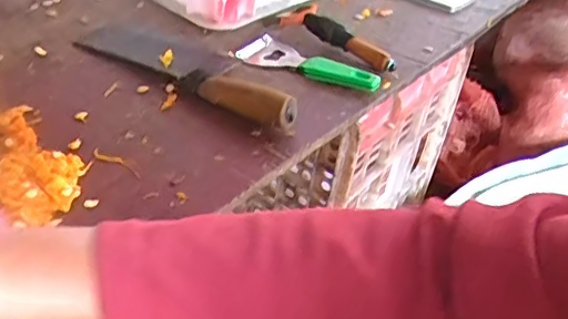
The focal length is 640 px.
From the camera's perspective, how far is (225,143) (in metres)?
0.524

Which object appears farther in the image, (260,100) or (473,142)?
(473,142)

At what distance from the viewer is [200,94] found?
1.872 feet

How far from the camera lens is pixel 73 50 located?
62.9 cm

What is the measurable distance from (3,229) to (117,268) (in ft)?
0.153

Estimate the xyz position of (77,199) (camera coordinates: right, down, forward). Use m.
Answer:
(-0.150, 0.029, 0.462)

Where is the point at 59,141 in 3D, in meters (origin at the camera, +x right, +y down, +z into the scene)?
(-0.183, -0.015, 0.518)

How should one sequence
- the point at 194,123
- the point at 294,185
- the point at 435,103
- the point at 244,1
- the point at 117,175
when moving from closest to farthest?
the point at 117,175 → the point at 194,123 → the point at 244,1 → the point at 294,185 → the point at 435,103

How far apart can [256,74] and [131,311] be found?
1.298ft

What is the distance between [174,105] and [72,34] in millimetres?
162

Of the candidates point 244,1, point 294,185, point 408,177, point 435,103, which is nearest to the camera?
point 244,1

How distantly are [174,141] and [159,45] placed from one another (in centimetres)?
15.2

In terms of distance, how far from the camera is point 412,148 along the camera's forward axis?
84.5 cm

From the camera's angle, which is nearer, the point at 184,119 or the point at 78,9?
the point at 184,119

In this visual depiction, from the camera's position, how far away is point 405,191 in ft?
3.072

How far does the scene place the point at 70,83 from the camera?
1.912 feet

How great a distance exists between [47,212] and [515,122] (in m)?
0.946

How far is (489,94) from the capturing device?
3.895ft

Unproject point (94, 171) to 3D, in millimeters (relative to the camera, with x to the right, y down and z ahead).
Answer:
(-144, 9, 486)

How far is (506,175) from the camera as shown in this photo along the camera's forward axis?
1039 millimetres

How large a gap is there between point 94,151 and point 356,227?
0.295 m

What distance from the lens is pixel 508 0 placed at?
819mm

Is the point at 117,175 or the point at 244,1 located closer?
the point at 117,175
